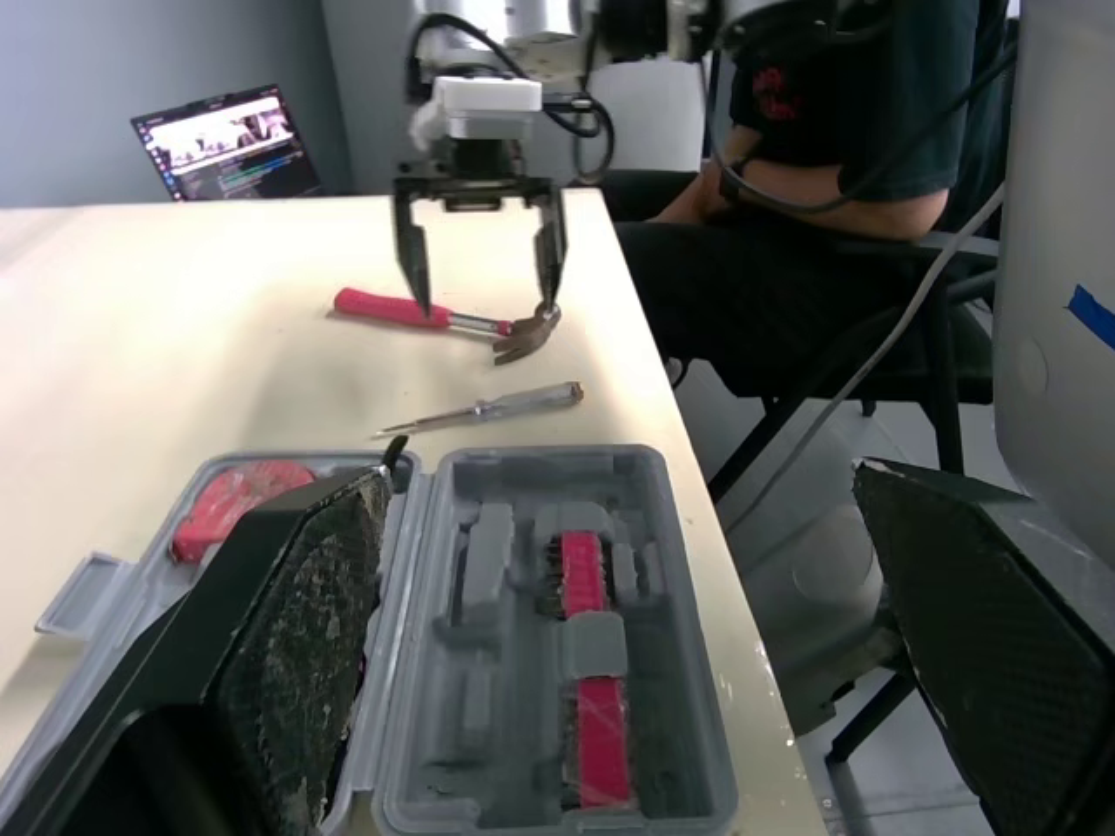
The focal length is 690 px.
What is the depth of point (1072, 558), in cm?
6.7
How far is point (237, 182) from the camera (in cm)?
92.2
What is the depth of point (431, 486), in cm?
34.2
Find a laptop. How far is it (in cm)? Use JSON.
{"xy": [218, 140], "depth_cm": 89.2}
